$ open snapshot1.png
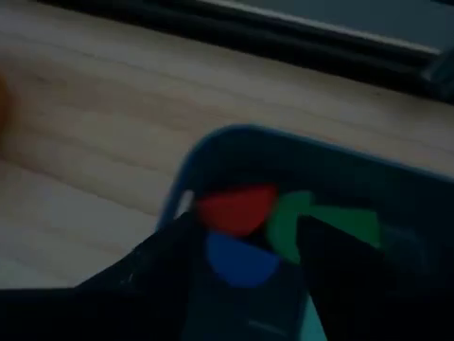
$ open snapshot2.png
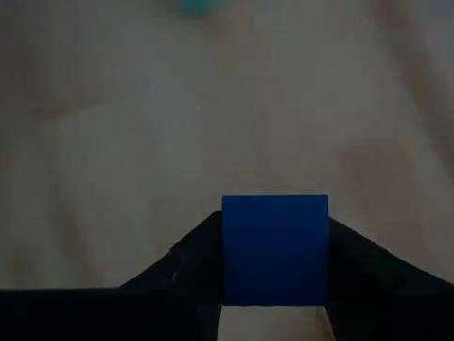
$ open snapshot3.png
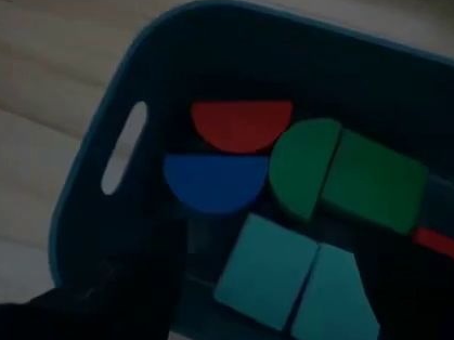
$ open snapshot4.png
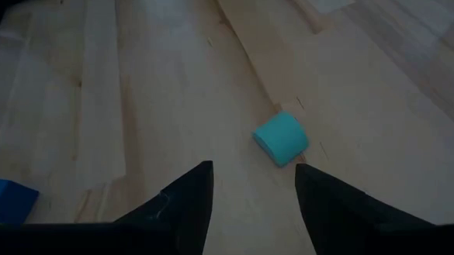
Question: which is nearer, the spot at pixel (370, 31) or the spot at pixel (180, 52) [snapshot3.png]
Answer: the spot at pixel (180, 52)

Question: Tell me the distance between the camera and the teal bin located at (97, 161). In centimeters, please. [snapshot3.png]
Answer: approx. 10.7 centimetres

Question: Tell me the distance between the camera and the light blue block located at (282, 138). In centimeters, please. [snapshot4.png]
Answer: approx. 18.5 centimetres

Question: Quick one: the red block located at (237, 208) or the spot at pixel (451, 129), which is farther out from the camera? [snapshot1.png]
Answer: the spot at pixel (451, 129)

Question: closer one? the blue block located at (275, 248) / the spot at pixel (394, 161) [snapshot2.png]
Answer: the blue block located at (275, 248)

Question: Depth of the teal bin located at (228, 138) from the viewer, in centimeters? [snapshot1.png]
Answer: approx. 14.7 centimetres

